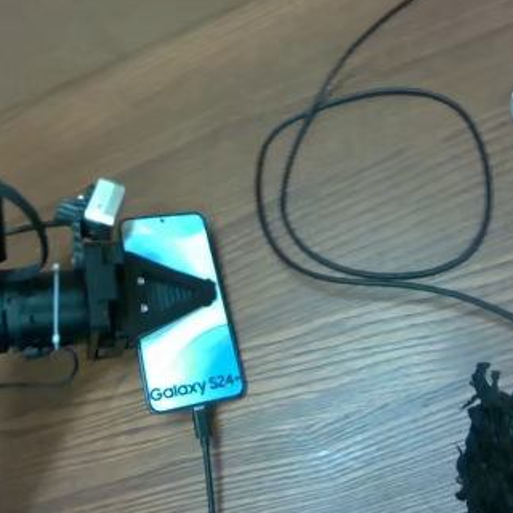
Q1. The phone — how far ahead of the fingertips along the approach axis (meters)? Leave out the unit.
A1. 0.245

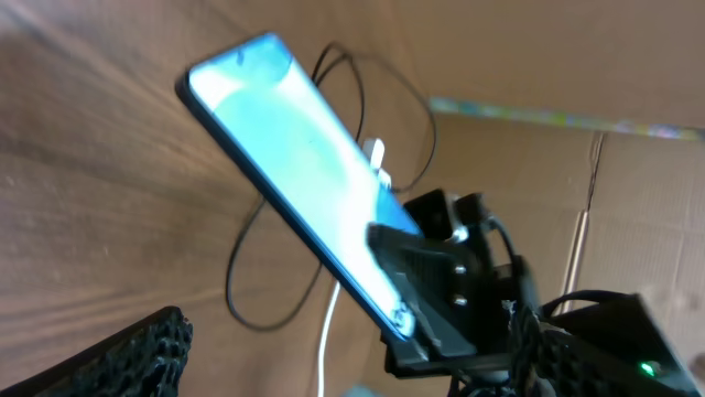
Q2. The phone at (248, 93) — how far ahead of the fingertips along the approach axis (meters)? Leave out the unit.
A2. 0.083

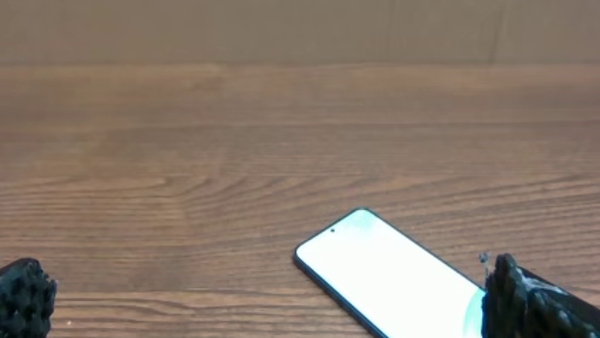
Q3. The phone — how far ahead of the fingertips along the approach axis (meters)? Leave out the unit.
A3. 0.140

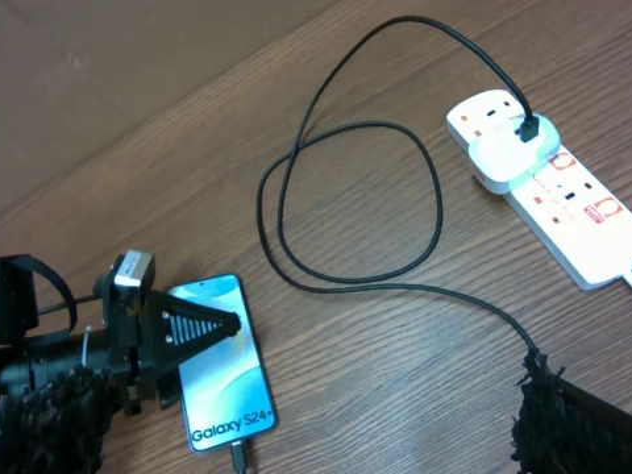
Q4. The phone — how far ahead of the fingertips along the approach axis (meters)? Leave out the unit.
A4. 0.217

